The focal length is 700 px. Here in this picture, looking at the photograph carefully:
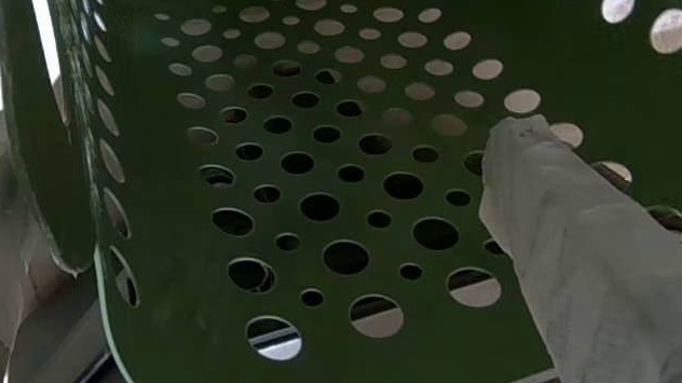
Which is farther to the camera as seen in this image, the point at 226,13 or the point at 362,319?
the point at 226,13

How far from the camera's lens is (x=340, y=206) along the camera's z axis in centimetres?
26.3

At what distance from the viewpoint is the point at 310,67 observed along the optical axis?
34.1cm

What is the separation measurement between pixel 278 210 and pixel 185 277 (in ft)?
0.16

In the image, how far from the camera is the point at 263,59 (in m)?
0.34

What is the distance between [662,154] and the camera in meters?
0.28

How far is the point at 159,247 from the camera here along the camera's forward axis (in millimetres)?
230

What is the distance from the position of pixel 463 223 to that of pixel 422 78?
9.9 centimetres

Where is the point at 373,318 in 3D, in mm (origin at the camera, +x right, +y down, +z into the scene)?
(9, 40, 226)

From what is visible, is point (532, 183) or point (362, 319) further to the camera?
point (362, 319)

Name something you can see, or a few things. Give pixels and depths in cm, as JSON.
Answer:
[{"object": "perforated wall", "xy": [339, 89], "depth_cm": 32.6}]

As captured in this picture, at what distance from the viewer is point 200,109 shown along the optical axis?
30.1cm

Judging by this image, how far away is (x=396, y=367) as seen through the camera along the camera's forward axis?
0.21 metres

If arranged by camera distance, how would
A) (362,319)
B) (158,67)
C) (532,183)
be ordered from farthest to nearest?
(158,67) > (362,319) > (532,183)

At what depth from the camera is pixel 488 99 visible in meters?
0.32

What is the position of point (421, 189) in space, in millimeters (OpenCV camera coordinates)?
(29, -1, 277)

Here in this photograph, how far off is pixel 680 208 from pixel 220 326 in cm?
16.0

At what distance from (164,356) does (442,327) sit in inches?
3.39
